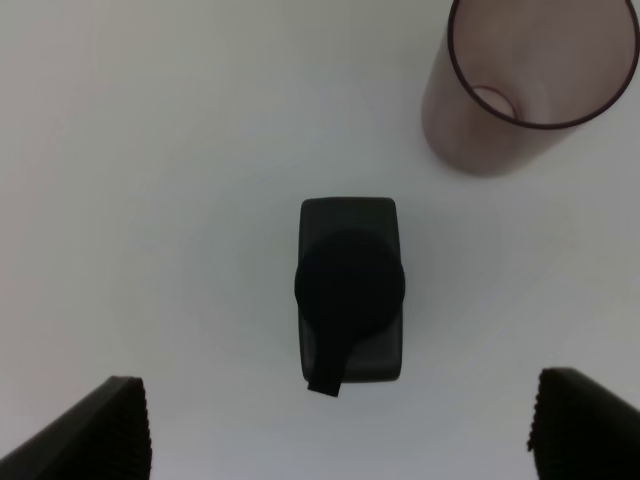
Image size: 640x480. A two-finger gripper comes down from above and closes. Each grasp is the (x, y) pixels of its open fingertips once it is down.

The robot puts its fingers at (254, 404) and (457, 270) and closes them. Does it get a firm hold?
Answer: Yes

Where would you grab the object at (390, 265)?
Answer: [[263, 287], [429, 289]]

